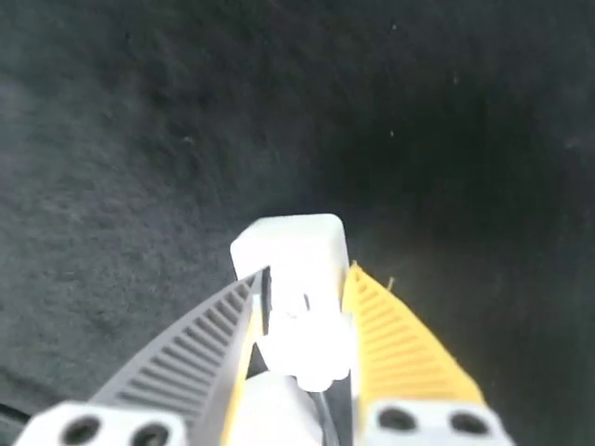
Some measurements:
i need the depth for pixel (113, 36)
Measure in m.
Roughly 0.101 metres.

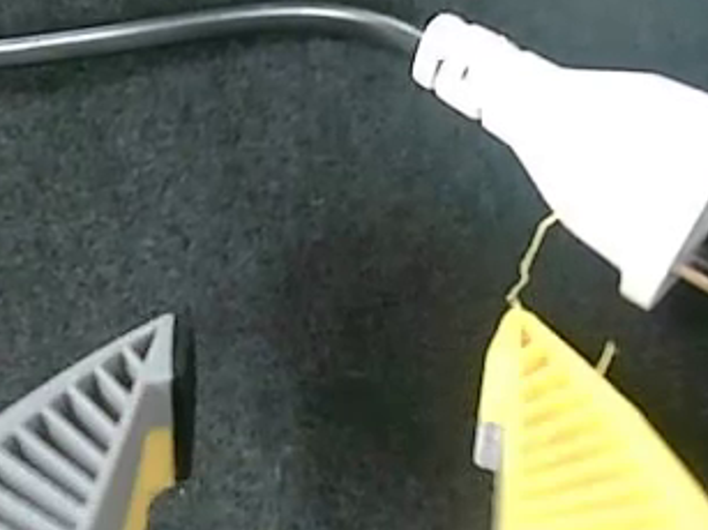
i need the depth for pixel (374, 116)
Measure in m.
Roughly 0.135 metres.

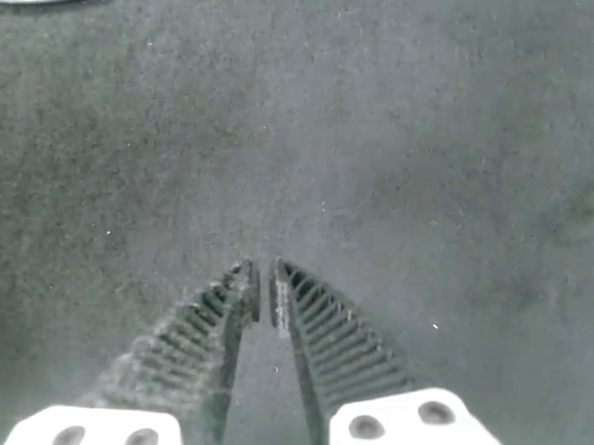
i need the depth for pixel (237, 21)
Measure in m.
Roughly 0.187 metres.

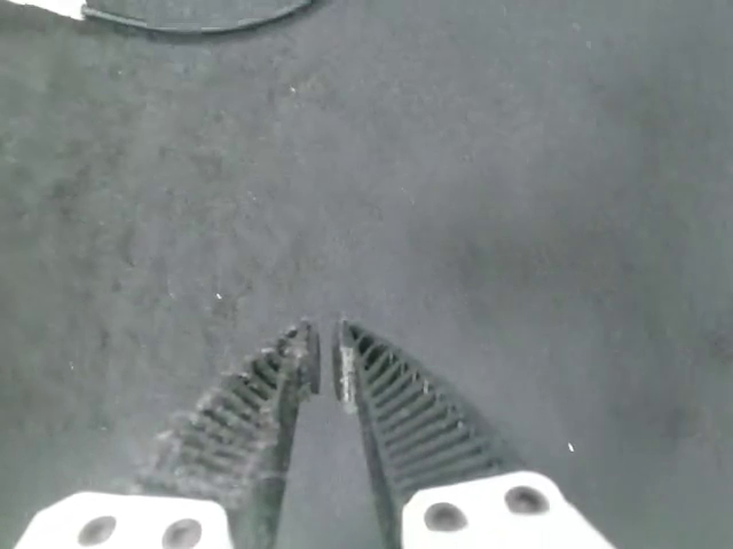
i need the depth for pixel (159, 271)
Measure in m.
Roughly 0.193 metres.

